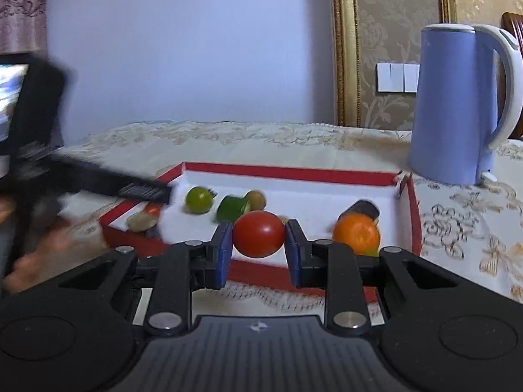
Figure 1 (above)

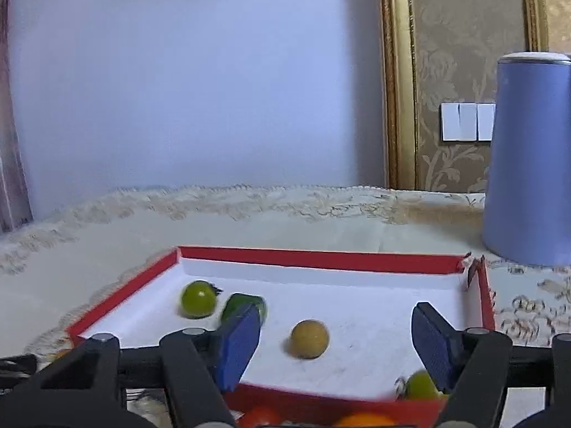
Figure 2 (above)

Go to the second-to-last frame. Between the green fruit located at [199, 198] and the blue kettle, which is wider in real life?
blue kettle

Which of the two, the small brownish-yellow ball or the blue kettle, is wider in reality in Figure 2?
blue kettle

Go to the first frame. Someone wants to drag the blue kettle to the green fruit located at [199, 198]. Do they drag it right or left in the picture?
left

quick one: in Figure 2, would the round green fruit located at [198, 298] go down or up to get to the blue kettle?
up

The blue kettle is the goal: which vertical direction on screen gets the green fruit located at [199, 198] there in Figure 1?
up

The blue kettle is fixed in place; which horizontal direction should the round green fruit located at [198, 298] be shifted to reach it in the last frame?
right

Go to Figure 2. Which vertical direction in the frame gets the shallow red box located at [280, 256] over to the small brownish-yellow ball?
down

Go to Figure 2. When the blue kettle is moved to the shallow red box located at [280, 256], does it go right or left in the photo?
left

